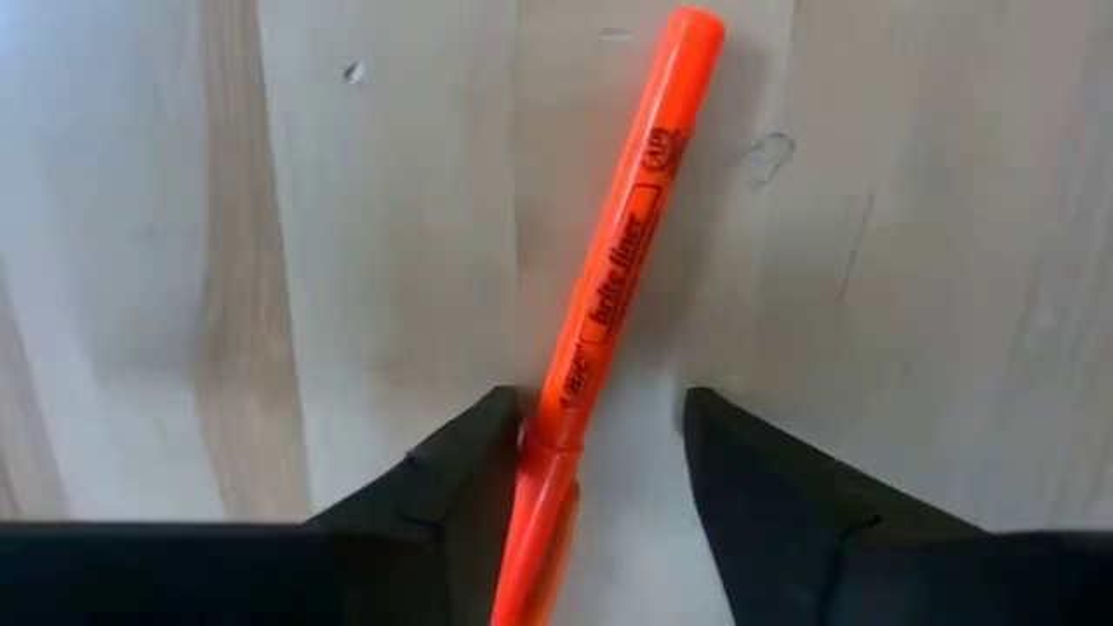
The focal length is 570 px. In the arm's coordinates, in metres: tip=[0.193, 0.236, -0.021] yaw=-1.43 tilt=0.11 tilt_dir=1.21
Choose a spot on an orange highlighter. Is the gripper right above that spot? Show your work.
Orange highlighter: at (613, 286)
Where the gripper would land: (613, 416)
Error right in the picture ~ 0.000 m
Error up in the picture ~ 0.028 m
Picture right, in the arm's axes = (cos(yaw), sin(yaw)) = (cos(-1.43), sin(-1.43)) = (0.140, -0.990)
Picture up, in the arm's axes = (-sin(yaw), cos(yaw)) = (0.990, 0.140)
Move = error right * picture right + error up * picture up = 0.000 * (0.140, -0.990) + 0.028 * (0.990, 0.140) = (0.028, 0.004) m
New position = tip + move = (0.193, 0.236) + (0.028, 0.004) = (0.221, 0.240) m
Length of the move = sqrt(0.028**2 + 0.004**2) = 0.028 m
Lined up (within 0.02 m)? 0.028 >= 0.02, so no
